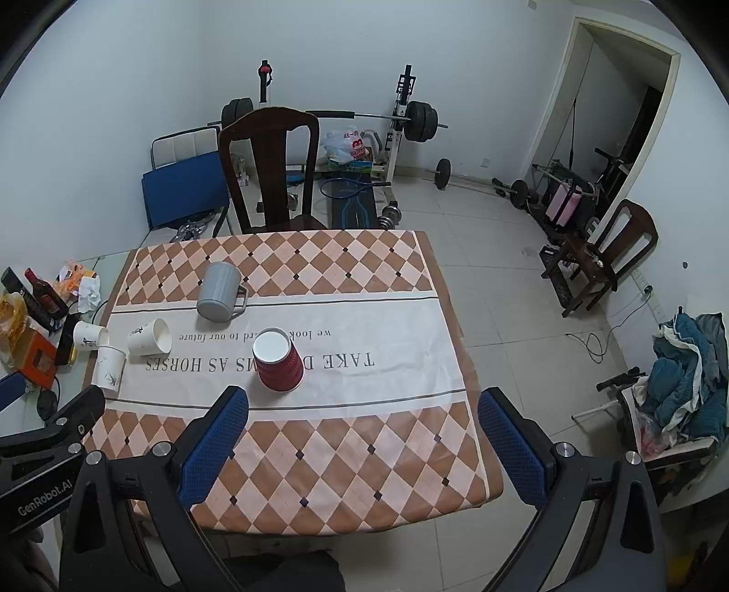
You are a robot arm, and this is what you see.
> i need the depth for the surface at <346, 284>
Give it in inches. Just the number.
25.1
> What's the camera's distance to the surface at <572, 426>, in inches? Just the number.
45.8
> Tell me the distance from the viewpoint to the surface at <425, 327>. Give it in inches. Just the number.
23.3
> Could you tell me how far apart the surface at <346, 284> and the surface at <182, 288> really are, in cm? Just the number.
40.8
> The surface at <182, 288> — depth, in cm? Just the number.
58.5
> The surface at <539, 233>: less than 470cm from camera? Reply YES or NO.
YES
